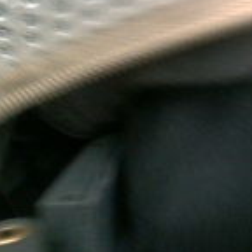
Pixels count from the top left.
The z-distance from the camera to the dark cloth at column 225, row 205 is 3.4 inches.
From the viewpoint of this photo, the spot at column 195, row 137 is 3.6 inches away.
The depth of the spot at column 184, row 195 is 3.5 inches.
